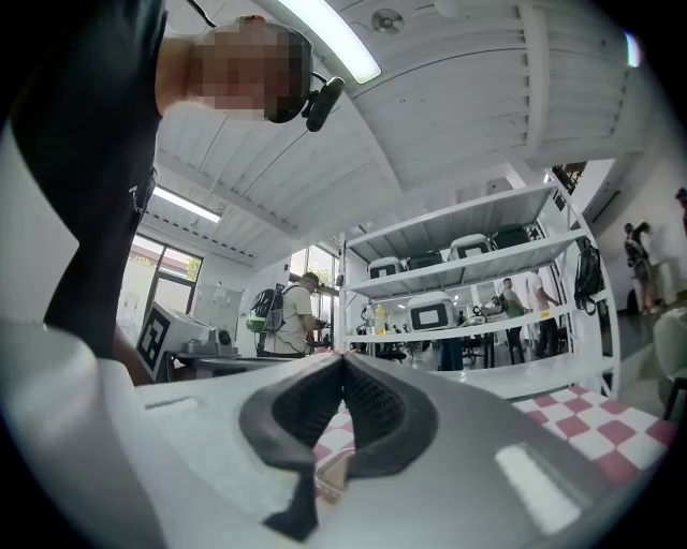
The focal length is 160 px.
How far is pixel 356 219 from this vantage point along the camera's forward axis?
248.9 centimetres

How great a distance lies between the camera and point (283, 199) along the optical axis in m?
2.419

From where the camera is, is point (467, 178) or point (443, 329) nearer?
point (443, 329)

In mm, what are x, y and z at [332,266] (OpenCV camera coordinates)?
(-535, -297, 7262)

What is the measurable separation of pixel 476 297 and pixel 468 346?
12.602ft

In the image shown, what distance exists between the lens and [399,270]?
144.5 centimetres

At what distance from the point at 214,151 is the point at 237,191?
2.390 feet

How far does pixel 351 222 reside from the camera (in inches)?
100.81

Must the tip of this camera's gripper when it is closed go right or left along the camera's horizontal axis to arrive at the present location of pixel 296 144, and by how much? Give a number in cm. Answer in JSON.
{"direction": "left", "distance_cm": 55.3}

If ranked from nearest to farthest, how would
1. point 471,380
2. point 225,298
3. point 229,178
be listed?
point 471,380 → point 229,178 → point 225,298

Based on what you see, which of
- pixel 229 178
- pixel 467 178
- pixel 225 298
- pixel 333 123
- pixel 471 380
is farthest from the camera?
pixel 225 298

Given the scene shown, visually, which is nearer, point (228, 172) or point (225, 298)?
point (228, 172)

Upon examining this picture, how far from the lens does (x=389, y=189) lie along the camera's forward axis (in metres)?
2.222

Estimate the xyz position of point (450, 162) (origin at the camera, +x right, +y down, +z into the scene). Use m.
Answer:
(1.451, -1.515, 1.726)

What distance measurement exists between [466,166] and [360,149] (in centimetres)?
143.6

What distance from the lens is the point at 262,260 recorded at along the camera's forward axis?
4.036 meters

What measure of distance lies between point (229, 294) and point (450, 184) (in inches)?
178.79

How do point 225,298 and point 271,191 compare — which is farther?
point 225,298

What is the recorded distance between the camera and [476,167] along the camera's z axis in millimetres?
1535

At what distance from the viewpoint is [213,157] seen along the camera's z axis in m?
1.529

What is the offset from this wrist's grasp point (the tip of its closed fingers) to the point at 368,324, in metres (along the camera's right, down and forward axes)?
(0.208, 0.366, 1.172)

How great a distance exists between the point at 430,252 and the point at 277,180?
2.197 m

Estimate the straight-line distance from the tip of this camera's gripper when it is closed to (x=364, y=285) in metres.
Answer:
1.284

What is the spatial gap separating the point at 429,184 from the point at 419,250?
994mm

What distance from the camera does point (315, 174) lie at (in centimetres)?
200.3

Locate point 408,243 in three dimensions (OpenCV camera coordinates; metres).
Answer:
(0.670, -0.304, 1.608)

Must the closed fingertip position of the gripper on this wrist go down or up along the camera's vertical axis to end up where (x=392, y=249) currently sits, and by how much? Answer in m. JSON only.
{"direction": "up", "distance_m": 0.313}
